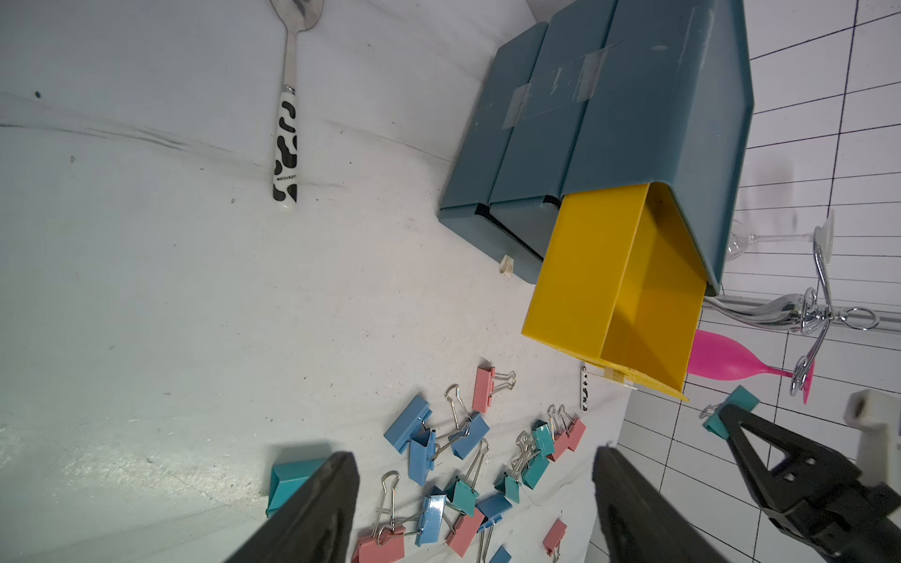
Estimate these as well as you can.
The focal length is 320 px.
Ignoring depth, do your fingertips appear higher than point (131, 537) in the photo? yes
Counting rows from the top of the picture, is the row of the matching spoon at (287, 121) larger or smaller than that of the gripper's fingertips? smaller
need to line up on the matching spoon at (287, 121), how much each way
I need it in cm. 13.3 left; 8.2 up
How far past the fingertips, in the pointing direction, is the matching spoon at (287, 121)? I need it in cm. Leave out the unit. 20.0
